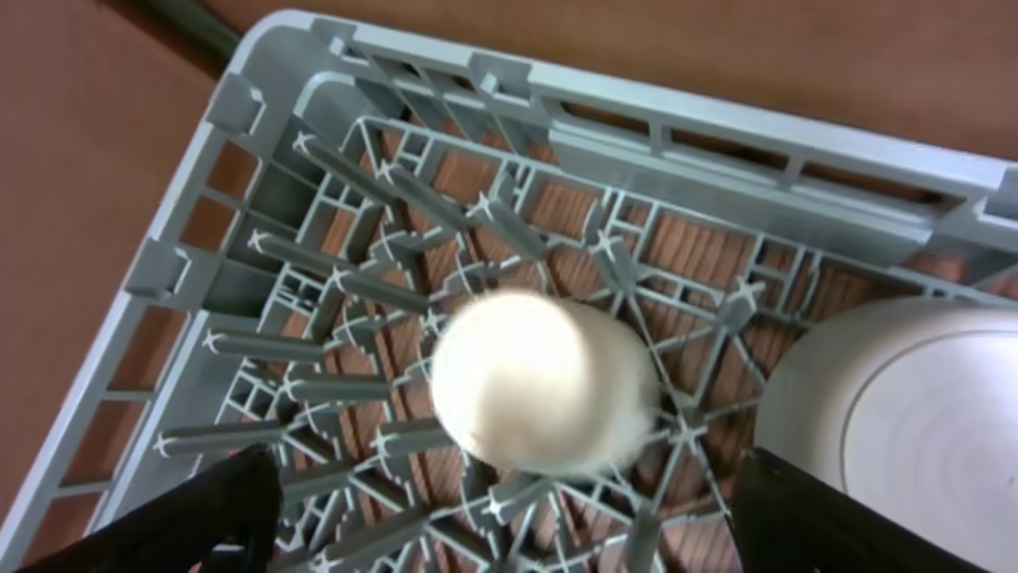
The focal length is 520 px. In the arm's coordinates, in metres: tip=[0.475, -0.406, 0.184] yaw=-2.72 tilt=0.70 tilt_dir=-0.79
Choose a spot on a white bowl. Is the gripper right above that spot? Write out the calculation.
White bowl: pixel (907, 416)
Going straight down, the gripper lands at: (571, 443)
Error right in the picture ~ 0.097 m
Error up in the picture ~ 0.008 m
Picture right, in the arm's axes = (cos(yaw), sin(yaw)) = (cos(-2.72), sin(-2.72)) = (-0.912, -0.409)
Picture up, in the arm's axes = (-sin(yaw), cos(yaw)) = (0.409, -0.912)
Move = error right * picture right + error up * picture up = 0.097 * (-0.912, -0.409) + 0.008 * (0.409, -0.912) = (-0.085, -0.047) m
Goal = tip + move = (0.475, -0.406) + (-0.085, -0.047) = (0.390, -0.453) m
Length of the move = sqrt((-0.085)**2 + (-0.047)**2) = 0.097 m
Lined up (within 0.02 m)? 0.097 >= 0.02, so no
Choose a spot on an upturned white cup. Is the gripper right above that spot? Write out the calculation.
Upturned white cup: pixel (541, 387)
Going straight down, the gripper lands at: (571, 443)
Error right in the picture ~ -0.008 m
Error up in the picture ~ 0.017 m
Picture right, in the arm's axes = (cos(yaw), sin(yaw)) = (cos(-2.72), sin(-2.72)) = (-0.912, -0.409)
Picture up, in the arm's axes = (-sin(yaw), cos(yaw)) = (0.409, -0.912)
Move = error right * picture right + error up * picture up = -0.008 * (-0.912, -0.409) + 0.017 * (0.409, -0.912) = (0.014, -0.012) m
Goal = tip + move = (0.475, -0.406) + (0.014, -0.012) = (0.489, -0.418) m
Length of the move = sqrt(0.014**2 + (-0.012)**2) = 0.018 m
Lined up (within 0.02 m)? 0.018 < 0.02, so yes
